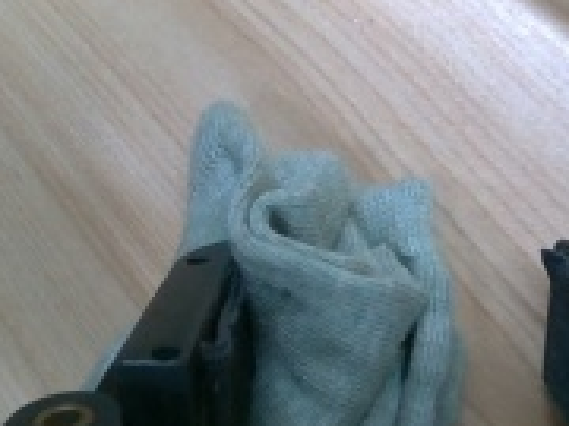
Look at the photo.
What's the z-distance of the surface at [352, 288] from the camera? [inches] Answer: 3.5 inches, roughly.
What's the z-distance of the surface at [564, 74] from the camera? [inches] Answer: 4.5 inches, roughly.
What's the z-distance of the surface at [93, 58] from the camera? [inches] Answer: 6.2 inches, roughly.
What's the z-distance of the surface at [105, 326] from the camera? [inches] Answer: 5.4 inches, roughly.
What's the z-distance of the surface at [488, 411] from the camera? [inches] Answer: 4.1 inches, roughly.
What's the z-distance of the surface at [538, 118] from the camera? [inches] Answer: 4.5 inches, roughly.
